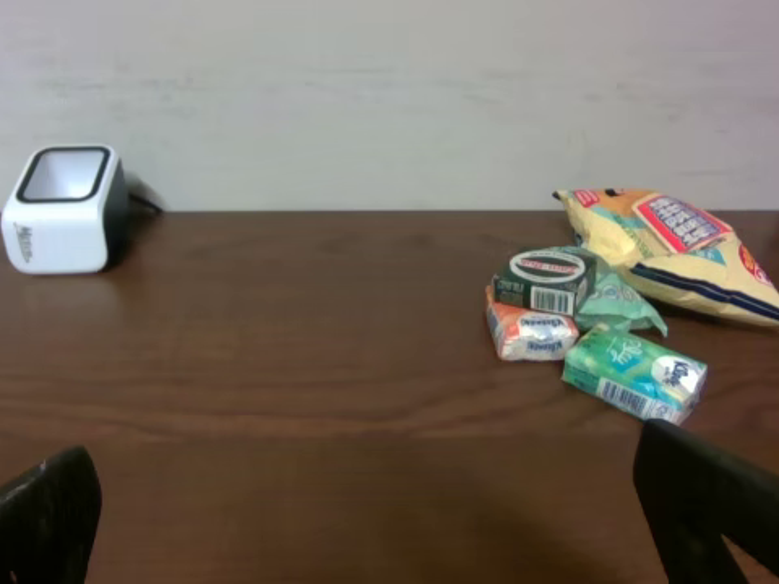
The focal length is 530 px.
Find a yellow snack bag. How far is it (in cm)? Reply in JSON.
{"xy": [679, 257], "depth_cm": 39.4}
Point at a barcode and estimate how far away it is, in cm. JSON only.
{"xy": [633, 403], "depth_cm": 32.8}
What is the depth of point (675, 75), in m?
0.565
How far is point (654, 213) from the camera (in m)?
0.483
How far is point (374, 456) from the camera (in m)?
0.310
